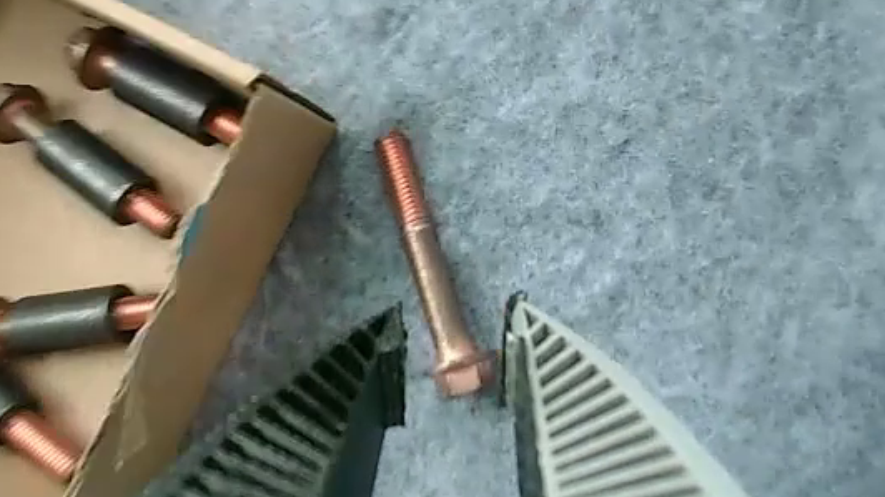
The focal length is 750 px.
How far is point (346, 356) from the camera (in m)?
0.120
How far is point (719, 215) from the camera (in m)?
0.196
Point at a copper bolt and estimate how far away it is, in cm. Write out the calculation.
Location: (463, 366)
Edges: (402, 133), (469, 392)
Size in pixels = √((469 − 402)² + (392 − 133)²) = 268 px
Actual size ≈ 7.5 cm
Distance = focal length × actual size / size in pixels = 750 × 7.5 / 268 = 21.0 cm
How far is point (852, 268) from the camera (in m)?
0.187
